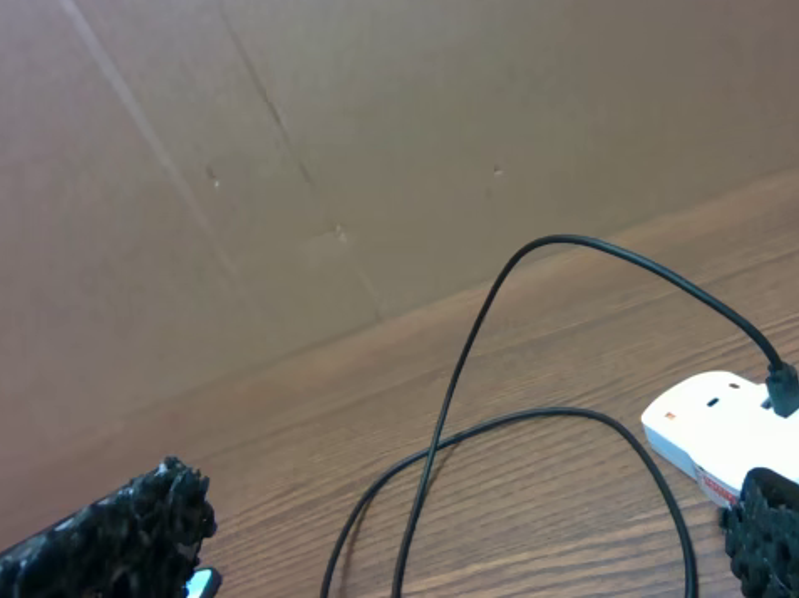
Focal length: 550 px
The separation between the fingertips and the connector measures 7.6 in.
